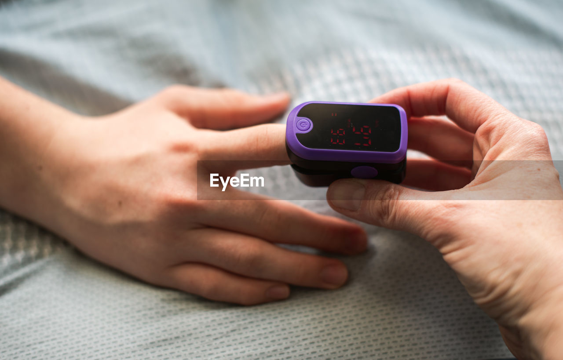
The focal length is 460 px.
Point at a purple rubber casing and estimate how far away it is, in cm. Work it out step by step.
Location: (344, 153)
Edges: (285, 137), (406, 145)
Size in pixels = √((406 − 285)² + (145 − 137)²) = 121 px
Real size ≈ 5.7 cm
Distance = focal length × real size / size in pixels = 460 × 5.7 / 121 = 21.7 cm
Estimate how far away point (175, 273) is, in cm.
25.6
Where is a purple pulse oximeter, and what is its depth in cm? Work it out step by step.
Location: (346, 142)
Edges: (285, 140), (406, 143)
Size in pixels = √((406 − 285)² + (143 − 140)²) = 121 px
Real size ≈ 5.8 cm
Distance = focal length × real size / size in pixels = 460 × 5.8 / 121 = 22.0 cm
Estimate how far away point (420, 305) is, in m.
0.24
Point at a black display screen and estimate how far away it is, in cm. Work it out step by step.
Location: (351, 128)
Edges: (297, 115), (400, 130)
Size in pixels = √((400 − 297)² + (130 − 115)²) = 104 px
Real size ≈ 5.0 cm
Distance = focal length × real size / size in pixels = 460 × 5.0 / 104 = 22.1 cm
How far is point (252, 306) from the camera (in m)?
0.25
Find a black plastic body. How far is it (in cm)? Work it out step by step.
Location: (341, 170)
Edges: (291, 166), (404, 172)
Size in pixels = √((404 − 291)² + (172 − 166)²) = 113 px
Real size ≈ 5.6 cm
Distance = focal length × real size / size in pixels = 460 × 5.6 / 113 = 22.8 cm
